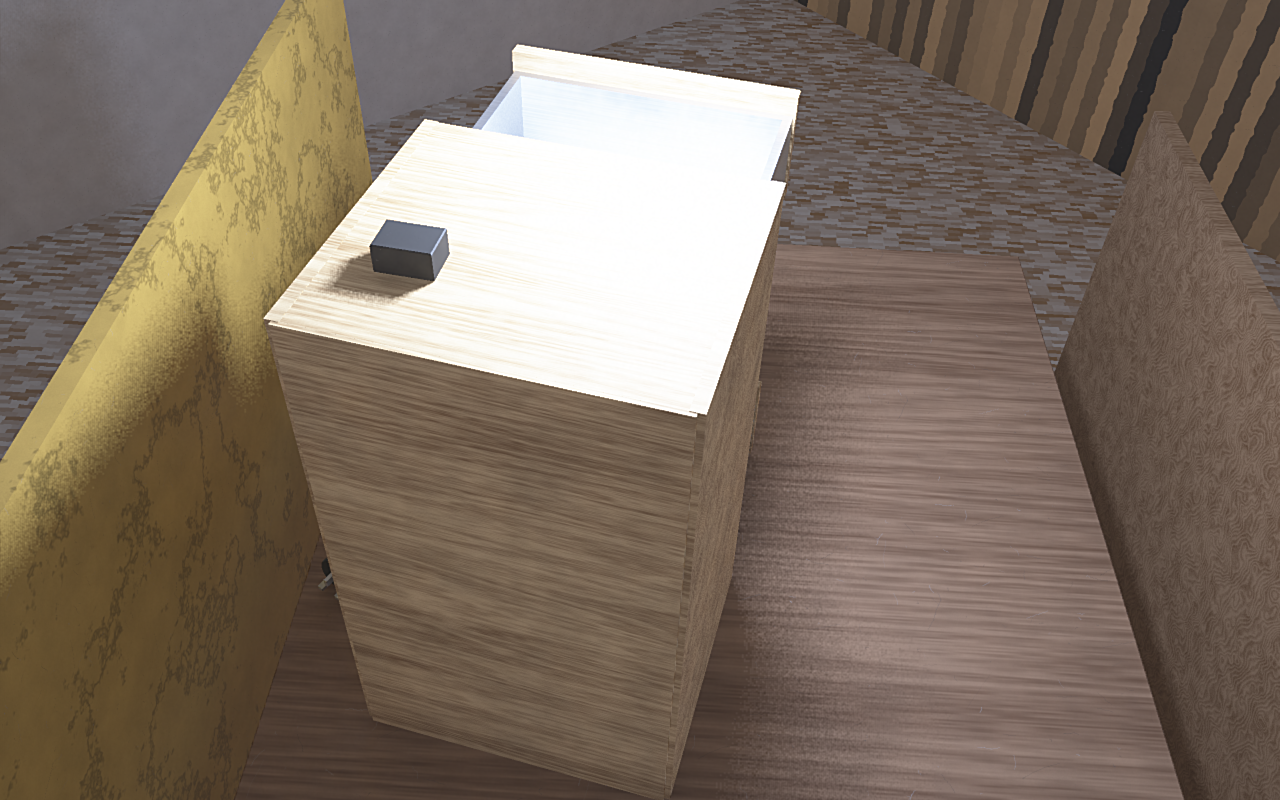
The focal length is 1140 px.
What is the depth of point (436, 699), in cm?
99.4
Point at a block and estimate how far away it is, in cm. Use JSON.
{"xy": [410, 250], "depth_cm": 73.9}
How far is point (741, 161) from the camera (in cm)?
101.3
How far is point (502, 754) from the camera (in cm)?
103.0
